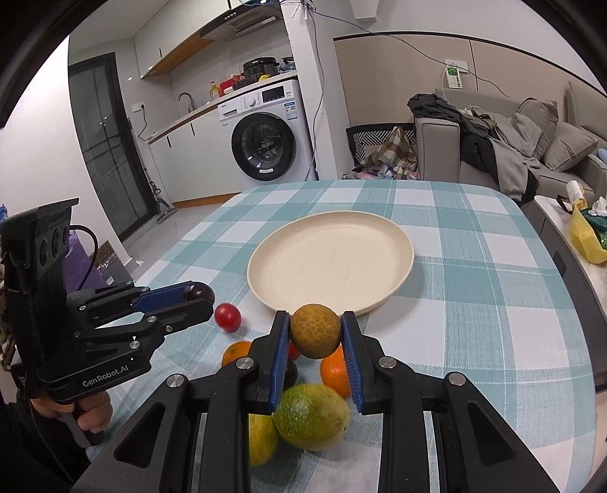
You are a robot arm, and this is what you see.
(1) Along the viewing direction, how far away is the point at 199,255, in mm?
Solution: Roughly 386 mm
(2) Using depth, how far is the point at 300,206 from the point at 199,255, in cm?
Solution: Roughly 21.8 cm
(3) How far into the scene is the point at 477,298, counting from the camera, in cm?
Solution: Roughly 20.1 cm
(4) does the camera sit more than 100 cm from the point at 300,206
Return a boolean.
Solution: False
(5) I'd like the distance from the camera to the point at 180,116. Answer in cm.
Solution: Roughly 197.2 cm
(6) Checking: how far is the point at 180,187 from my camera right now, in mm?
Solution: Roughly 2024 mm
